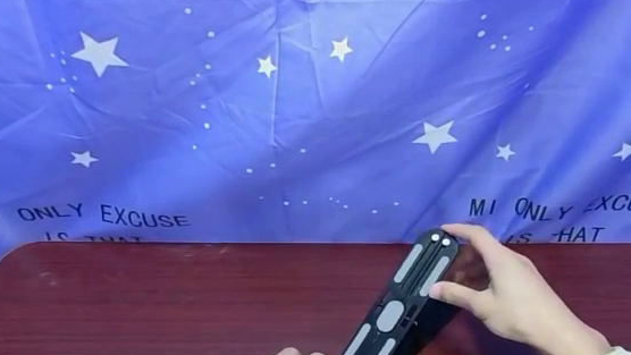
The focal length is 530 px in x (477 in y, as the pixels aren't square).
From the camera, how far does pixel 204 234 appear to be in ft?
2.270

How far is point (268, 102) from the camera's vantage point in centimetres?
55.5

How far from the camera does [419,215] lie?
66.1cm

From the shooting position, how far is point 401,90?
525 mm

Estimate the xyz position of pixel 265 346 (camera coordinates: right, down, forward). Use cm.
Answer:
(-5.6, 20.5, 56.1)

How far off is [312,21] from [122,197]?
332 millimetres

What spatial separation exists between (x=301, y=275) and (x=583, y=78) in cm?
39.6

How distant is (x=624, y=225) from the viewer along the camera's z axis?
646 mm

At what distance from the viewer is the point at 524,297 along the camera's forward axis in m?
0.416

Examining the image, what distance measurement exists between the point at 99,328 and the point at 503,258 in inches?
17.60

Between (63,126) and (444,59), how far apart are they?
0.397m

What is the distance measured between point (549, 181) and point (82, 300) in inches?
22.67

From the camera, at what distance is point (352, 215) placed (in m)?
0.658

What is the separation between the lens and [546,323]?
39.9 cm

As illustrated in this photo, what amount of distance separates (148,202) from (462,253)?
0.382 metres

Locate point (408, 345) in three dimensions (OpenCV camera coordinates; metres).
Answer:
(0.097, 0.195, 0.528)

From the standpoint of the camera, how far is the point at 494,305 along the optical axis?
427 mm

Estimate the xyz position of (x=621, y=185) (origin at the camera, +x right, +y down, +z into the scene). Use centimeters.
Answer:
(36.4, 0.9, 60.9)
